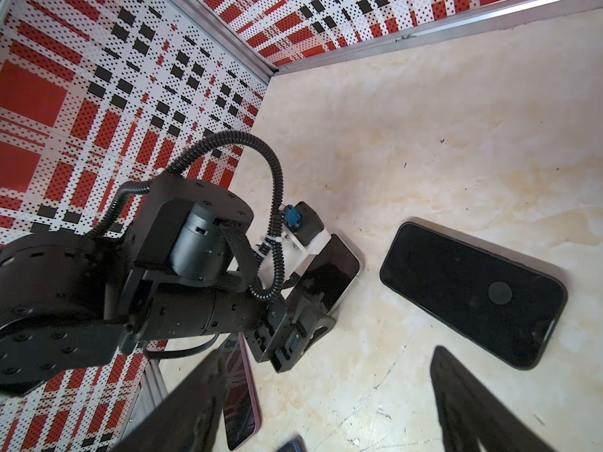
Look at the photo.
[INFO] depth gap the spot at pixel <385, 136> vs the black phone at <471, 293>: 122 millimetres
[INFO] depth gap the spot at pixel <185, 362> vs the spot at pixel <477, 293>: 344 millimetres
[INFO] depth gap the spot at pixel <505, 67> vs the spot at pixel <508, 243>: 36 millimetres
[INFO] est. distance the spot at pixel <385, 136> to the black phone at <471, 293>: 216 millimetres
